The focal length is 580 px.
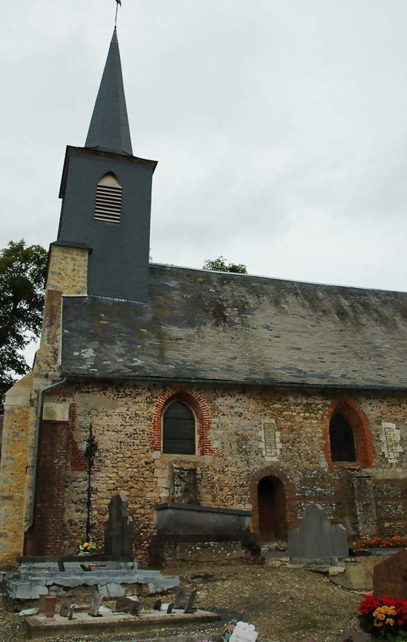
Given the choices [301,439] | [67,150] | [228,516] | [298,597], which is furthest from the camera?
[67,150]

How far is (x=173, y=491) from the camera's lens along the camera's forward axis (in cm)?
1405

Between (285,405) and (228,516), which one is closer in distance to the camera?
(228,516)

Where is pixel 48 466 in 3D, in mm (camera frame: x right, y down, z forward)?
(-3557, 3325, 13241)

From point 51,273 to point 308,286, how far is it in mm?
9528

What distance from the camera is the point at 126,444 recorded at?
14333mm

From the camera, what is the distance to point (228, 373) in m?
15.6

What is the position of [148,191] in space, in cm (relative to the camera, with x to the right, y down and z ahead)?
(-188, -443, 1967)

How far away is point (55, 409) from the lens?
13.9 metres

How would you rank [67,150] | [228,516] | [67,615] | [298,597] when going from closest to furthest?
[67,615] < [298,597] < [228,516] < [67,150]

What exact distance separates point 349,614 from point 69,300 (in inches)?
452

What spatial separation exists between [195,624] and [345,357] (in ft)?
38.5

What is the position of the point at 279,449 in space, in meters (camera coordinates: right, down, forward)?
(2.03, 3.43, 15.50)

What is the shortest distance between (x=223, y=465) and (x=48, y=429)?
4501 millimetres

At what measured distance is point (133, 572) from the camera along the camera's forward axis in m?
10.0

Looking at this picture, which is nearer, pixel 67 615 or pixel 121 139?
pixel 67 615

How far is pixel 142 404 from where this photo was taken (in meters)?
14.8

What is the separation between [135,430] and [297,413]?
180 inches

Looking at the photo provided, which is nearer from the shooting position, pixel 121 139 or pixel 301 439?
pixel 301 439

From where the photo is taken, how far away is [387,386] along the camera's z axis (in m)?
16.7

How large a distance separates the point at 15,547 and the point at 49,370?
457 centimetres

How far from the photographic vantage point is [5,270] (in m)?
30.1

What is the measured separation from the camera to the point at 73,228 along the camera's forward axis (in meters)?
18.3
